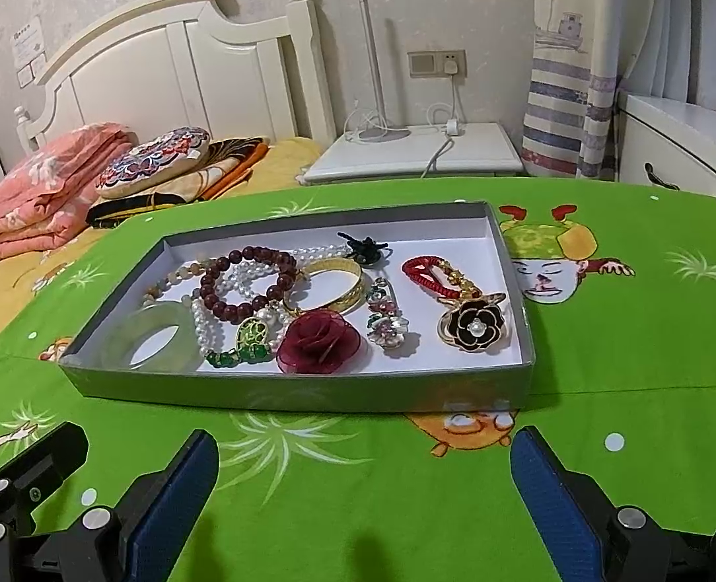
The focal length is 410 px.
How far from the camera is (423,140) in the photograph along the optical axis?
42.02 inches

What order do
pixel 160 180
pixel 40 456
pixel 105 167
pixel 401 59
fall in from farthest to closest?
pixel 105 167, pixel 401 59, pixel 160 180, pixel 40 456

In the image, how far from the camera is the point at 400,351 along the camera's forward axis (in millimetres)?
226

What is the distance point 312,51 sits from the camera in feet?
3.606

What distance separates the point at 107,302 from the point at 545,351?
31.2cm

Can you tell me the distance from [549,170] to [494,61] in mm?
450

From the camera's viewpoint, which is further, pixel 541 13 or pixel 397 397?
pixel 541 13

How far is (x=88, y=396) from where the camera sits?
0.237 metres

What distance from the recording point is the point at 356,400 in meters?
0.190

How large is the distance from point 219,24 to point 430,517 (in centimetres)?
143.8

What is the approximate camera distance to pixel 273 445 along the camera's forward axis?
0.190 metres

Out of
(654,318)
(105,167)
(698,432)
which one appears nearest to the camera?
(698,432)

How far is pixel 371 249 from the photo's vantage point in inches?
11.52

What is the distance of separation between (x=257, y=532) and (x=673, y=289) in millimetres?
305

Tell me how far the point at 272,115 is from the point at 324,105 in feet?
0.605

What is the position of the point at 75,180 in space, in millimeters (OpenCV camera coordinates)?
(-945, -394, 1097)

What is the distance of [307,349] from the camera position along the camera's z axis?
216 mm

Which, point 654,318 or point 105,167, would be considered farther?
point 105,167

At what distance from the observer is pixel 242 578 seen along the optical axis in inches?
5.30

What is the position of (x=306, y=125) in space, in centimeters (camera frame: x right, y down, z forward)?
(-17.4, -55.7, 128.6)

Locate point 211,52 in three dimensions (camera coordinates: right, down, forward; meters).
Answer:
(-0.491, -0.817, 1.148)

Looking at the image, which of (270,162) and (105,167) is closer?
(270,162)

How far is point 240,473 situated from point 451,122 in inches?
43.22
